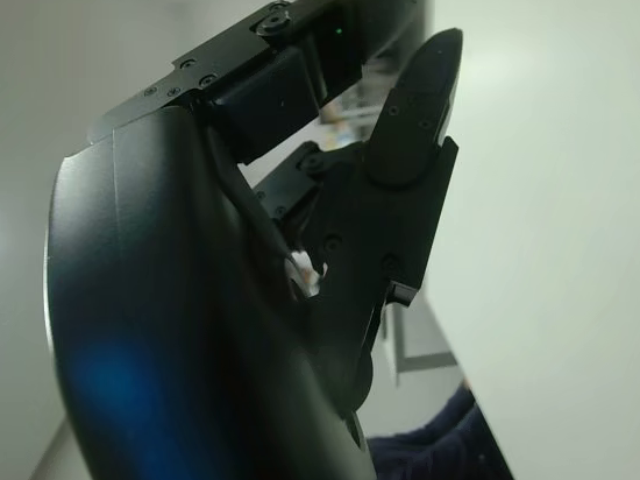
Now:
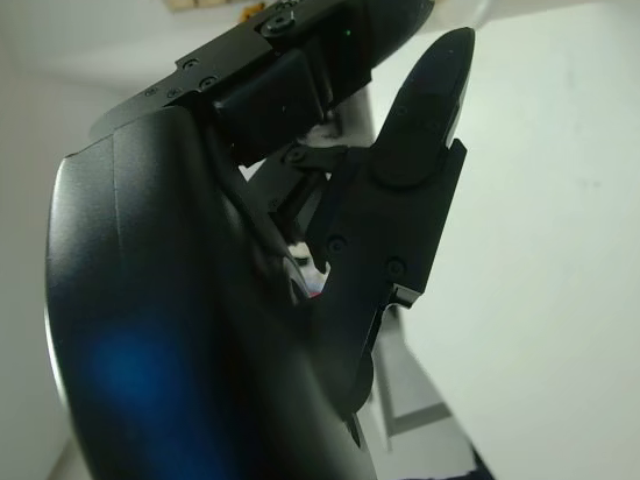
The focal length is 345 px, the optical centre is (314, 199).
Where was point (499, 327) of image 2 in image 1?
[522, 312]
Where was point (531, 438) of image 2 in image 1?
[533, 421]
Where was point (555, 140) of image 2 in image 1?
[636, 125]
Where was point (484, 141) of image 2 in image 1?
[548, 112]
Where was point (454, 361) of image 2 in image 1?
[468, 331]
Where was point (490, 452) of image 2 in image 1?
[489, 420]
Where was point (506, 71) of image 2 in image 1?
[593, 30]
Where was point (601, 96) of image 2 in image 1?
out of view
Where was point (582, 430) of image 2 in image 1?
[588, 430]
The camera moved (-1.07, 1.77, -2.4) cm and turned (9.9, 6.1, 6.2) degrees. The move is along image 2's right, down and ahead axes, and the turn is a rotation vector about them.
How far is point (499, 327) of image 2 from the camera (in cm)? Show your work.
Match in image 1: (522, 312)
Lens distortion: small
With the camera's turn undone = (522, 312) rotated by (-9.9, -6.1, -6.2) degrees = (501, 351)
Shift in y = 351 − 327 = 24 px
Pixels from centre = 351 − 199 = 152 px
Depth = (focal length × move down − pixels from centre × move ahead) / shift = (345 × 1.77 − 152 × (-2.4)) / 24 = (610.65 − (-364.8)) / 24 = 975.45 / 24 = 40.6 cm
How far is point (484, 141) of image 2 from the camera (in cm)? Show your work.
Match in image 1: (548, 112)
Lens distortion: small
With the camera's turn undone = (548, 112) rotated by (-9.9, -6.1, -6.2) degrees = (485, 156)
Shift in y = 156 − 141 = 15 px
Pixels from centre = 156 − 199 = -43 px
Depth = (focal length × move down − pixels from centre × move ahead) / shift = (345 × 1.77 − (-43) × (-2.4)) / 15 = (610.65 − 103.2) / 15 = 507.45 / 15 = 33.8 cm
